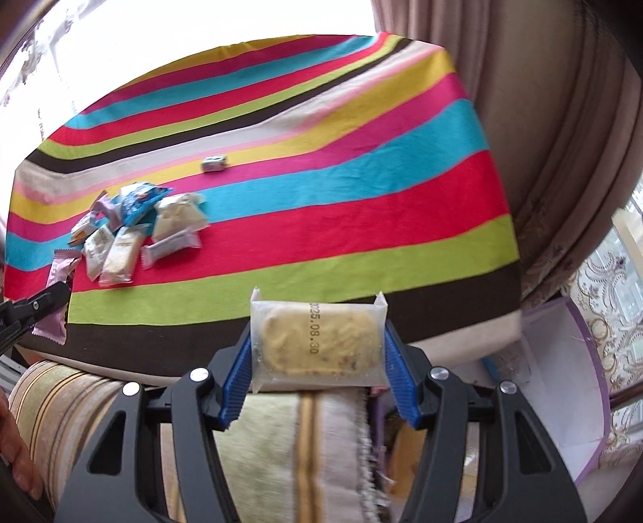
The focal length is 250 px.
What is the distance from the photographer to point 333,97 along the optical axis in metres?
0.31

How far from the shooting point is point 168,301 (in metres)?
0.19

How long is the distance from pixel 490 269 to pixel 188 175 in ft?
1.29

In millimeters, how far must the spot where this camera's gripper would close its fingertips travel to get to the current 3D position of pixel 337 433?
72

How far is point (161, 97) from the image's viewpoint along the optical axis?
1.324ft

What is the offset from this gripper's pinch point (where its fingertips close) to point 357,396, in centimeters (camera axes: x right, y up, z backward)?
(2.6, -6.2, -3.5)

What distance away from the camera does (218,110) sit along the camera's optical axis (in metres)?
0.41

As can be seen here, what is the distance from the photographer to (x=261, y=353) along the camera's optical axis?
0.10 metres

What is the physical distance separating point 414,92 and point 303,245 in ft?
0.77

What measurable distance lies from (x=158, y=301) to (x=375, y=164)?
273mm

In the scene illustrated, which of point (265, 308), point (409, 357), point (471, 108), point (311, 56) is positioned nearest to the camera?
point (409, 357)

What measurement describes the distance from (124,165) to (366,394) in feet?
1.80

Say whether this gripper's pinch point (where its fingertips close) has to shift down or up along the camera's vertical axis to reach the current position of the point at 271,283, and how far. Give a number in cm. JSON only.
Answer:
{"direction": "up", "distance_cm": 2.1}

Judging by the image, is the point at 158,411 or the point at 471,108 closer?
the point at 158,411

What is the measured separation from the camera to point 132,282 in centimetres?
20.5

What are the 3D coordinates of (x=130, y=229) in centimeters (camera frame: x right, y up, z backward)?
(-22.2, 4.0, -22.3)

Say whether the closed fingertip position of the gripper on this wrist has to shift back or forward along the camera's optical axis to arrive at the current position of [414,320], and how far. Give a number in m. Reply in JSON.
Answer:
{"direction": "forward", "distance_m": 0.050}

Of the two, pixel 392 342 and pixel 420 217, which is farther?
pixel 420 217

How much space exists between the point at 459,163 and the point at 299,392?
0.833ft

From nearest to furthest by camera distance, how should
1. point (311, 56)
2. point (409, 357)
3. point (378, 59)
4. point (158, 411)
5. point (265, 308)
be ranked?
point (158, 411), point (409, 357), point (265, 308), point (378, 59), point (311, 56)

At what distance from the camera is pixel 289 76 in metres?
0.41

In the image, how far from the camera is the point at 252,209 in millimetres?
254

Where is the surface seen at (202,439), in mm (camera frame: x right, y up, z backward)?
(-31, -46, -48)

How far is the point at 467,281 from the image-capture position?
19.5cm

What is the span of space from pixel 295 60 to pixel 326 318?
570 millimetres

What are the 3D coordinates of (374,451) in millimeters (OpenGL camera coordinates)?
(37, -131, -135)

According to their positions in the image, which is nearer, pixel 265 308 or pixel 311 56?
pixel 265 308
